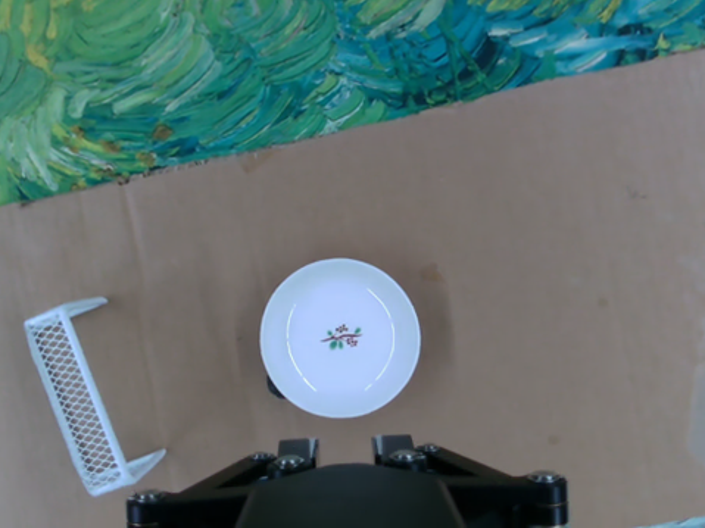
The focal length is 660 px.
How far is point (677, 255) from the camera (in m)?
0.425
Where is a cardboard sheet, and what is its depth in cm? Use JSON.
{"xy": [539, 199], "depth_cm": 43.2}
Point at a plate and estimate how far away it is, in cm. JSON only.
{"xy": [339, 336], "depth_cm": 43.4}
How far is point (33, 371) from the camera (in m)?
0.463
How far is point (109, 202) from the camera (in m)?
0.456
